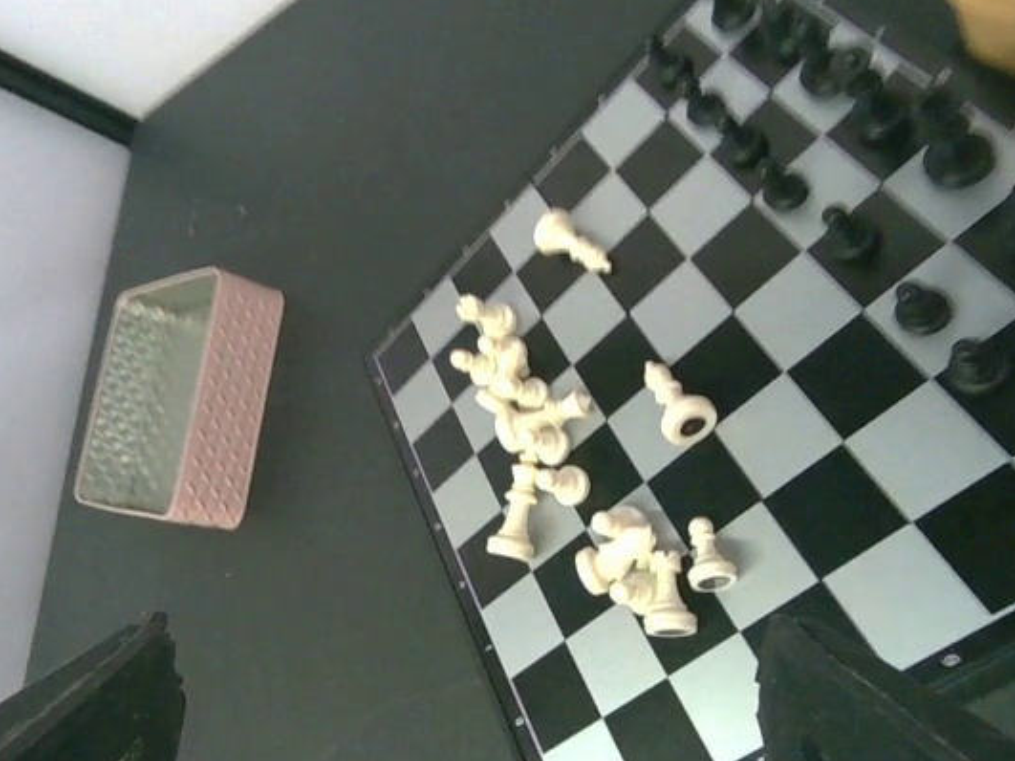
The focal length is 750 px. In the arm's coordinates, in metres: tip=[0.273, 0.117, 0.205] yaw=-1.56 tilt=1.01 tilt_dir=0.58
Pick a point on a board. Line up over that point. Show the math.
Board: at (876, 513)
Going straight down, the gripper lands at: (859, 659)
Error right in the picture: about 0.011 m
Error up in the picture: about 0.042 m
Picture right, in the arm's axes = (cos(yaw), sin(yaw)) = (cos(-1.56), sin(-1.56)) = (0.011, -1.000)
Picture up, in the arm's axes = (-sin(yaw), cos(yaw)) = (1.000, 0.011)
Move = error right * picture right + error up * picture up = 0.011 * (0.011, -1.000) + 0.042 * (1.000, 0.011) = (0.042, -0.011) m
New position = tip + move = (0.273, 0.117) + (0.042, -0.011) = (0.315, 0.106) m
Length of the move = sqrt(0.042^2 + (-0.011)^2) = 0.043 m
Lined up to begin with (within 0.02 m)? 0.043 >= 0.02, so no
